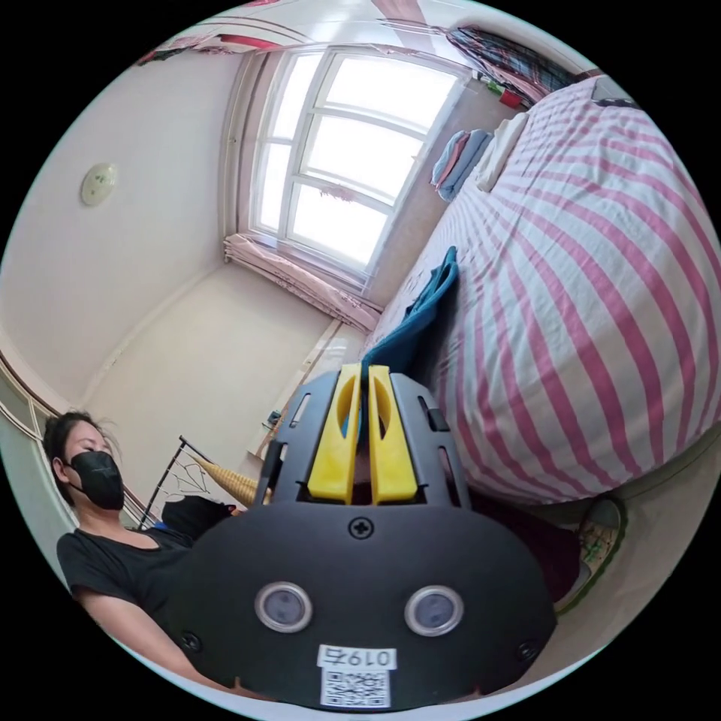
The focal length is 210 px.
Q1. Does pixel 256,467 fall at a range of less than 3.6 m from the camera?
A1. Yes

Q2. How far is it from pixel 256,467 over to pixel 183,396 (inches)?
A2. 49.9 in or so.

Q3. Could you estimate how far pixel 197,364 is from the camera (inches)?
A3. Close to 88.0 in.

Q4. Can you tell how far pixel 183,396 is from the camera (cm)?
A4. It's about 200.6 cm away.

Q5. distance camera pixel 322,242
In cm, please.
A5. That's 285.2 cm.

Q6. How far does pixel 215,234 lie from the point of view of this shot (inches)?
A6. Maybe 100.5 in.

